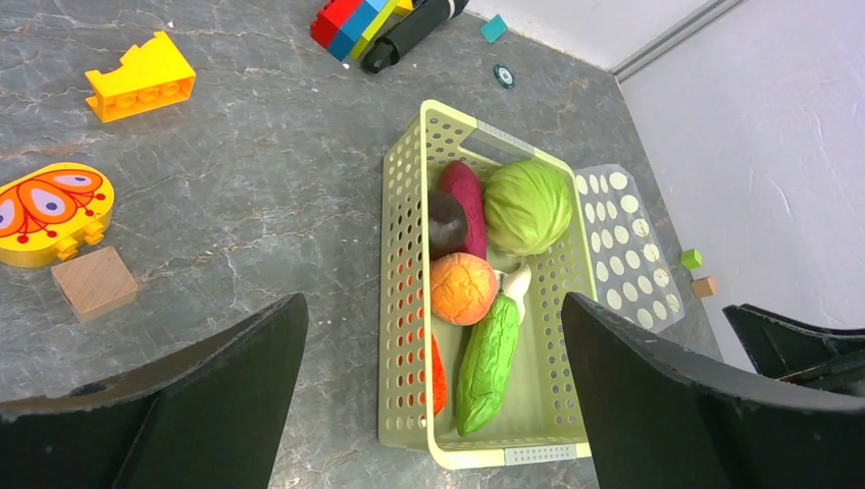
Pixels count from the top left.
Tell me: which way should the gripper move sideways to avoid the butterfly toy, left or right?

Right

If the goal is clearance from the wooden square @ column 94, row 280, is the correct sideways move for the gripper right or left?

Right

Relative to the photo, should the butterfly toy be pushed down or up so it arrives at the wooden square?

Down

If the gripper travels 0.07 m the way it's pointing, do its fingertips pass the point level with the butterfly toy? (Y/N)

N

